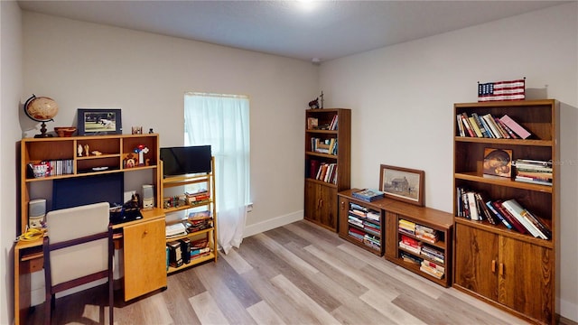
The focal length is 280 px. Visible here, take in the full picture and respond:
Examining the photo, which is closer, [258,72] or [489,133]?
[489,133]

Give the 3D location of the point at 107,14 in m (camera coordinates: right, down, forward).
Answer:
(-1.58, -1.29, 2.46)

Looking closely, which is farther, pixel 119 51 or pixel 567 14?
pixel 119 51

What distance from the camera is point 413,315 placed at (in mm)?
2334

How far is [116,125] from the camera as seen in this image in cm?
272

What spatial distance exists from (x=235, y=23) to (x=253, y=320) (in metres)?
2.65

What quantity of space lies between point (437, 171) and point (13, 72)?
3.89 m

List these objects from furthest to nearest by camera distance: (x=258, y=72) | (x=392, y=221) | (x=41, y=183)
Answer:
(x=258, y=72), (x=392, y=221), (x=41, y=183)

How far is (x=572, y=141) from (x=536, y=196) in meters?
0.50

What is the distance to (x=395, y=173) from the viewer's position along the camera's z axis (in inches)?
140

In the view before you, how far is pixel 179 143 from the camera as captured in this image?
322cm

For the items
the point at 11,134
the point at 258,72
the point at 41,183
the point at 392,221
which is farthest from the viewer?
the point at 258,72

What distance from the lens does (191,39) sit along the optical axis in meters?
3.20

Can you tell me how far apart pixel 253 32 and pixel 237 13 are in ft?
1.67

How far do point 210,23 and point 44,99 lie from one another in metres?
1.54

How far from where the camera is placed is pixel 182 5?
89.5 inches

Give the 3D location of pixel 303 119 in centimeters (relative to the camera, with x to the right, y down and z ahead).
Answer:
(24, -68, 445)

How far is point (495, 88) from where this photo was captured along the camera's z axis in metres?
2.40

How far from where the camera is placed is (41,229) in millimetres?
2297

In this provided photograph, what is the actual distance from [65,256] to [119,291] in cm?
89

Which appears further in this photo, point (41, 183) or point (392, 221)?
point (392, 221)

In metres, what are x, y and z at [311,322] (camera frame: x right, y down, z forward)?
(0.18, 1.29, 2.27)

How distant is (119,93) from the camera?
9.23 feet
